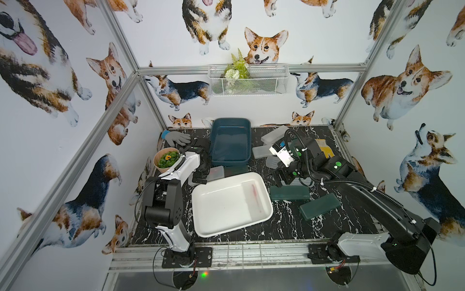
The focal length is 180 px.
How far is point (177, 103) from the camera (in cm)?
113.2
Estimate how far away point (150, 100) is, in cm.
105.8
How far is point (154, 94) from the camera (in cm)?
106.5
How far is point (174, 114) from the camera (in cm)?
119.9
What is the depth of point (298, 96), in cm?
112.1
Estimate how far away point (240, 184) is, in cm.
96.0
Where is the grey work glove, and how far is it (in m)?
(172, 137), 1.185 m
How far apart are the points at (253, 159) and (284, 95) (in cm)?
39.9
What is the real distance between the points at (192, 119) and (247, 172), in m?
0.584
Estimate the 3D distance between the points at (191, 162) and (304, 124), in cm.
92.7
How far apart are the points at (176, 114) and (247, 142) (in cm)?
50.5
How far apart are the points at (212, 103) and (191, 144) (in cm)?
29.4
